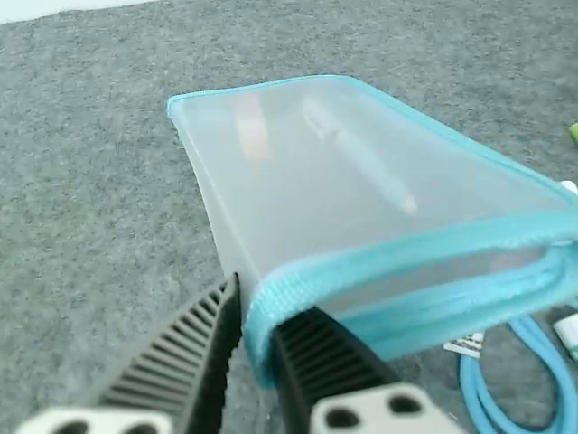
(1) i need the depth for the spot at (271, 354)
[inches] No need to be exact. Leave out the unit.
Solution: 4
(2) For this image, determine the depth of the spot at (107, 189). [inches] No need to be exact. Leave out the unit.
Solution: 9
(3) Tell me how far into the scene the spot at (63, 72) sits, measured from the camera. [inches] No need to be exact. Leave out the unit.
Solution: 11
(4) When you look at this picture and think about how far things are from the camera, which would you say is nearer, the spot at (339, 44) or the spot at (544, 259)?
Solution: spot at (544, 259)
